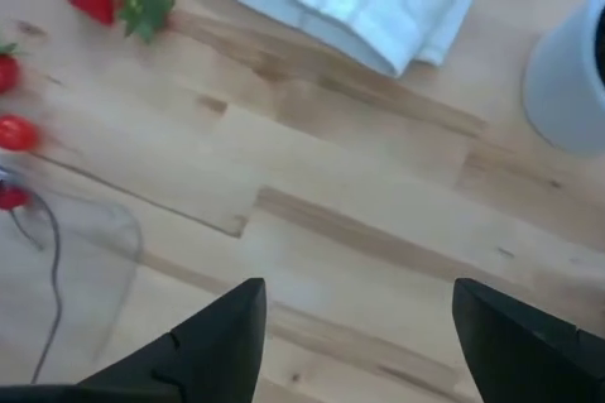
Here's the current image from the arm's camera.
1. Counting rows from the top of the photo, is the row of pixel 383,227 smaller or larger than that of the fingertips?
Smaller.
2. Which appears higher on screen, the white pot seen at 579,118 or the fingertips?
The white pot seen at 579,118.
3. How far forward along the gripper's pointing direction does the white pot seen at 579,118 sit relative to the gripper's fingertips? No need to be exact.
158 mm.
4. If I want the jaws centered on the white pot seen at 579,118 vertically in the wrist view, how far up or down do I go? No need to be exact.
31 mm up.
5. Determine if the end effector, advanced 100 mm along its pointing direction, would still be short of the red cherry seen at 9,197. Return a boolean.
True
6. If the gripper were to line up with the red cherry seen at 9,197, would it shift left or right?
Left.
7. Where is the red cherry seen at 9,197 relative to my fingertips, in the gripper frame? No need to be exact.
227 mm left; 22 mm down; 165 mm forward.
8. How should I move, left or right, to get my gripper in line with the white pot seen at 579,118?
Right.
